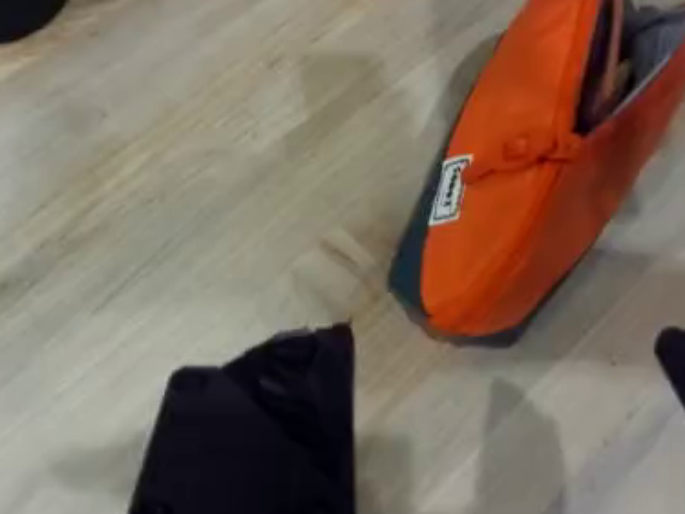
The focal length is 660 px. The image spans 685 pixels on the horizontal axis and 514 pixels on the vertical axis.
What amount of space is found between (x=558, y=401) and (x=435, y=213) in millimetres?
122

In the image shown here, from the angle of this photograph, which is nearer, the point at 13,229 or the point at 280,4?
the point at 13,229

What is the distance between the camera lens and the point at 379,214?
37.6 centimetres

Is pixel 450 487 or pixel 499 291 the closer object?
pixel 499 291

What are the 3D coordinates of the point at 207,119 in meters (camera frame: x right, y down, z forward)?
(-0.076, -0.077, 0.382)

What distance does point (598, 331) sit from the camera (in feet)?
1.212

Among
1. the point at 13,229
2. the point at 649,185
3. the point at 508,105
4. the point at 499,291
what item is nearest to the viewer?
the point at 499,291

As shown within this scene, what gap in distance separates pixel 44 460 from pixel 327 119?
233 mm

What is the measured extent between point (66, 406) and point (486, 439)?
0.212m

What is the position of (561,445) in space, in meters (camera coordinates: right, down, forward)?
(0.116, 0.100, 0.346)

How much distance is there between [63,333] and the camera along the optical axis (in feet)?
1.096

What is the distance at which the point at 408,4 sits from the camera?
0.424 m

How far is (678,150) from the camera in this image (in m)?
0.414

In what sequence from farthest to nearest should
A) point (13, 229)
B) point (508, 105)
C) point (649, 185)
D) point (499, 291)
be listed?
point (649, 185), point (13, 229), point (508, 105), point (499, 291)

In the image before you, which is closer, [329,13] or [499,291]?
[499,291]

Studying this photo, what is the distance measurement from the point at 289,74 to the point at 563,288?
0.201 m

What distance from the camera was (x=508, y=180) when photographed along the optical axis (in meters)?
0.300

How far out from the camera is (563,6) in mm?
327

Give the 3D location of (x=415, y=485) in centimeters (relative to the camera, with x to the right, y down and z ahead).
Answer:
(3.7, 11.6, 33.0)

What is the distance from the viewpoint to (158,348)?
0.337 metres

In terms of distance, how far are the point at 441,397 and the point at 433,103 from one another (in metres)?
0.175

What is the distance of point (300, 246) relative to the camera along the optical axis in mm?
364

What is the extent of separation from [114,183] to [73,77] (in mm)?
68
